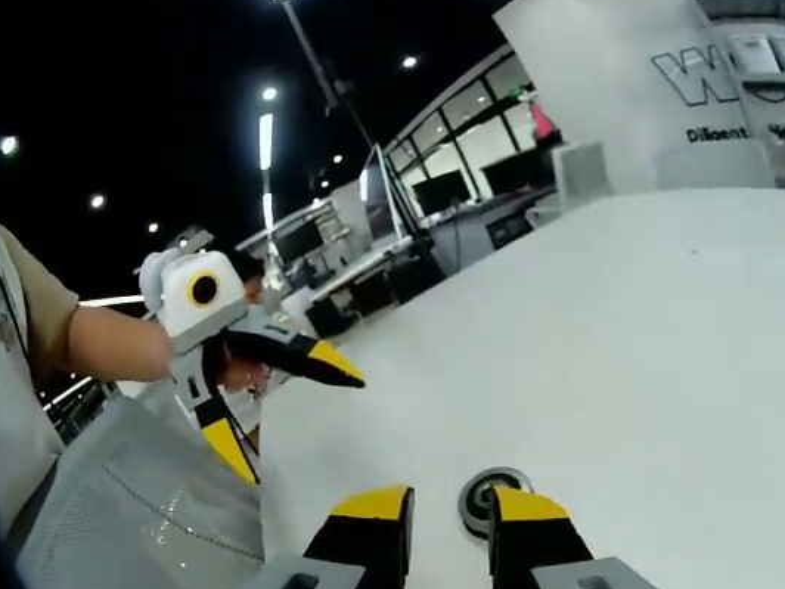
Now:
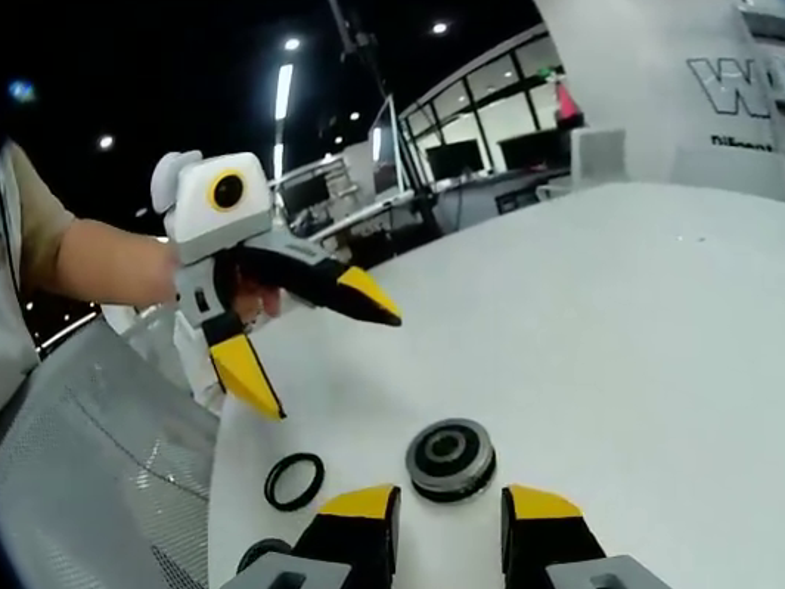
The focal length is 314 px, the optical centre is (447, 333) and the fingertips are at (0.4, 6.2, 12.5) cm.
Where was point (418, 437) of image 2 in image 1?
[464, 486]
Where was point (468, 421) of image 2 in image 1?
[505, 468]
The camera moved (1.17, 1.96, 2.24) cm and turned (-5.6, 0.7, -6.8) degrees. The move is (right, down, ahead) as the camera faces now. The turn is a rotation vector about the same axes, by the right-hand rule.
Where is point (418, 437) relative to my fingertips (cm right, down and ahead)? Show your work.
In image 1: (464, 486)
Lens distortion: small
Corrected for the turn = (464, 486) rotated by (5.6, -0.7, 6.8) degrees = (444, 450)
Parallax in x = 444 - 418 = 26 px
Pixels from centre = 444 - 447 = -3 px
Depth = (focal length · move right - pixels from centre · move ahead) / parallax = (314 · 1.17 - (-3) · 2.24) / 26 = (367.38 - (-6.72)) / 26 = 374.1 / 26 = 14.4 cm
Right of the camera ≈ -1.4 cm
Down from the camera ≈ 5.0 cm
Offset = (right, down, depth) - fingertips = (-1.4, 5.0, 14.4) - (0.4, 6.2, 12.5) = (-1.8, -1.2, 1.9) cm
If I closed now, would that point be between the fingertips? no
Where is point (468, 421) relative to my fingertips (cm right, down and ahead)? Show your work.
In image 1: (505, 468)
Lens distortion: too large to triangulate
Estimated depth ≈ 15.0 cm
Right of the camera = (x - centre x) · depth / focal length = (468 - 447) · 15.0 / 314 = 1.0 cm
Down from the camera = (y - centre y) · depth / focal length = (421 - 333) · 15.0 / 314 = 4.2 cm
Offset = (right, down, depth) - fingertips = (1.0, 4.2, 15.0) - (0.4, 6.2, 12.5) = (0.6, -2.0, 2.5) cm
If I closed now, would that point be between the fingertips? no
